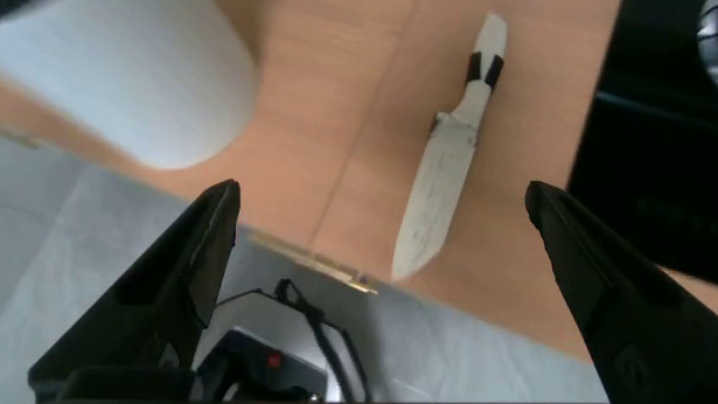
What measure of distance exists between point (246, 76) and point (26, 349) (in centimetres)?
142.6

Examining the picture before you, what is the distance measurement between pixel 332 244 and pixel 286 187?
0.248 ft

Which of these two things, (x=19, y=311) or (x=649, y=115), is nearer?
(x=649, y=115)

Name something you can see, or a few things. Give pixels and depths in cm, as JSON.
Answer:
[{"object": "knife", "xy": [446, 190], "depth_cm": 36.2}]

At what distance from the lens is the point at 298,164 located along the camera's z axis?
39.6cm

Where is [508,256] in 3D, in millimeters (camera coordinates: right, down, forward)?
(139, 51, 355)

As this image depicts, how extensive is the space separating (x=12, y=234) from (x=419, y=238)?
4.622 feet

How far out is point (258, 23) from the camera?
0.450 m

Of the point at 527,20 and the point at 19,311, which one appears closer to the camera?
the point at 527,20

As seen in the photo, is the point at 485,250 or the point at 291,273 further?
the point at 291,273

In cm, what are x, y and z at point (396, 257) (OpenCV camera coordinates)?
(3.5, 5.3, 36.2)

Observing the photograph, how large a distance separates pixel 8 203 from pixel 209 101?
4.016 ft

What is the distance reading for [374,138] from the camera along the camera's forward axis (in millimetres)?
397

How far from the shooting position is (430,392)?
1.044 metres

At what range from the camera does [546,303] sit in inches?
13.54

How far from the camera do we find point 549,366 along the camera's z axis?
3.336 feet

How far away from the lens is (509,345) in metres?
1.037

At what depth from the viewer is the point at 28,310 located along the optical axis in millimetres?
1259
